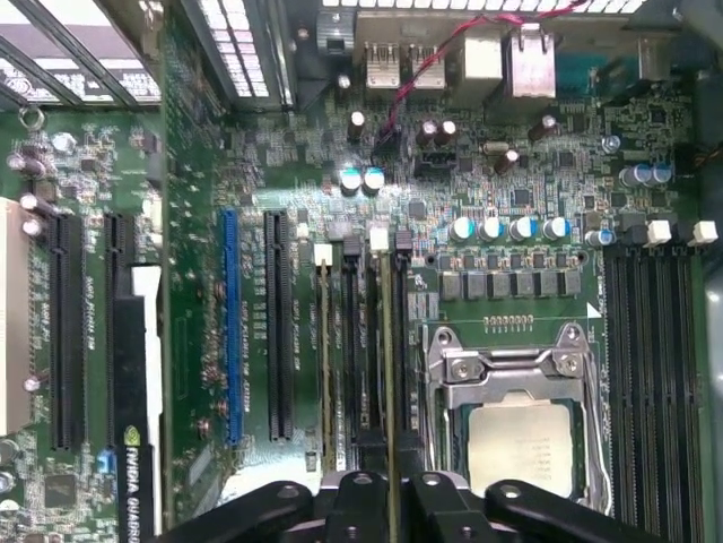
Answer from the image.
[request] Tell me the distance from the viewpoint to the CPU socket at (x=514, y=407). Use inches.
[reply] 7.2 in
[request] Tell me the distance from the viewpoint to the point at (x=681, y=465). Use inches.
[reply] 7.5 in
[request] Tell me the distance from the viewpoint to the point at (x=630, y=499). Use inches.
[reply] 7.4 in
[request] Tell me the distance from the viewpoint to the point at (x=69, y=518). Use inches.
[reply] 6.8 in
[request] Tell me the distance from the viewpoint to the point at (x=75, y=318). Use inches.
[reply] 6.8 in
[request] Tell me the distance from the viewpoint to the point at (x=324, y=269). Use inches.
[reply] 6.3 in
